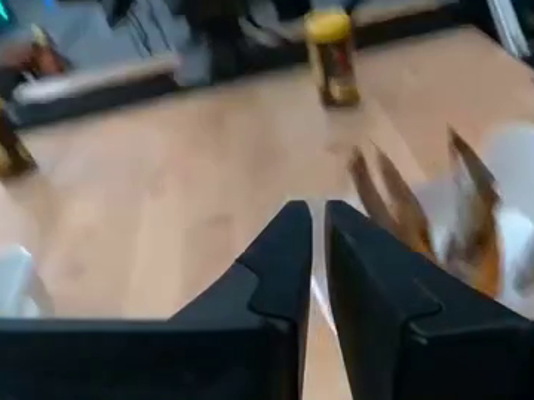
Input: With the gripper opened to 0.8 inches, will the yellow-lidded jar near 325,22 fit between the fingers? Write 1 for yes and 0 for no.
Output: 0
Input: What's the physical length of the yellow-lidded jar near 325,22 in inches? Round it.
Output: 4 inches
